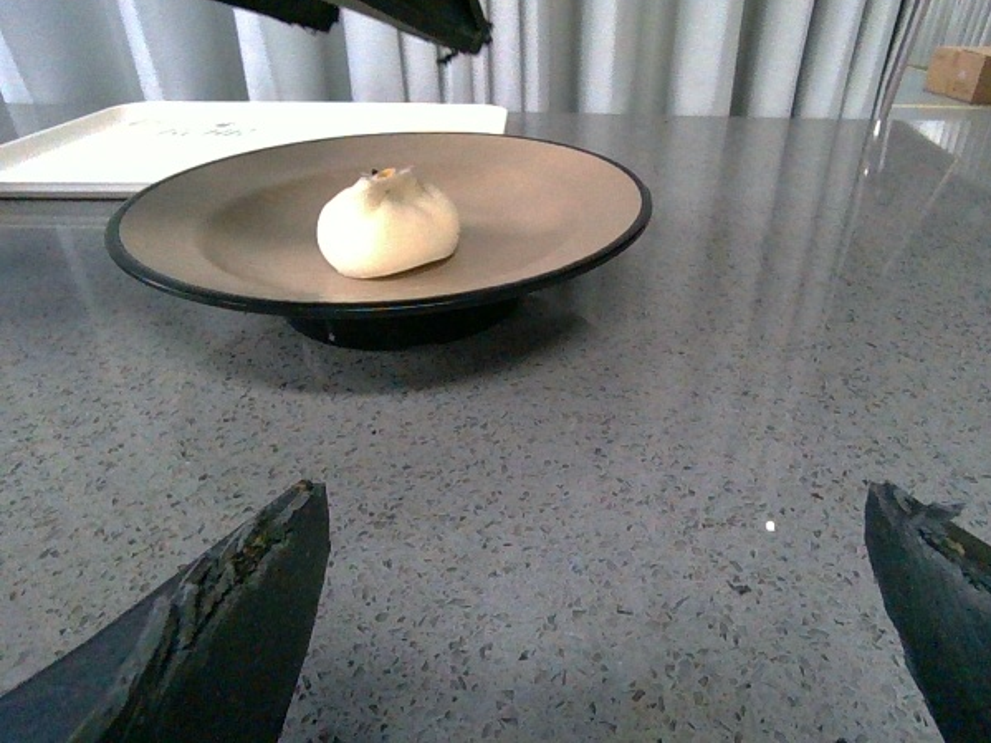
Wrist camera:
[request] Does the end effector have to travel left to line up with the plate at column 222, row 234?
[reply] yes
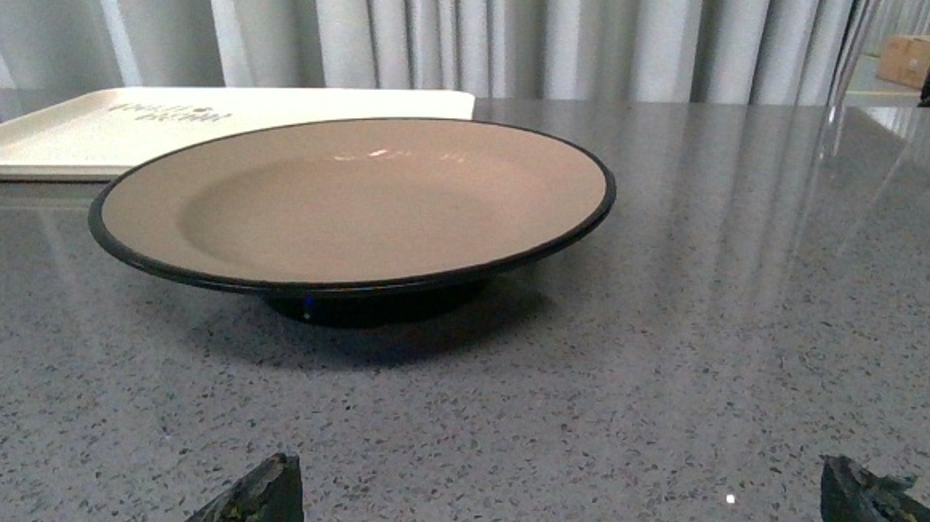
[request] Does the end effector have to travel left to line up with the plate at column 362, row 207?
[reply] yes
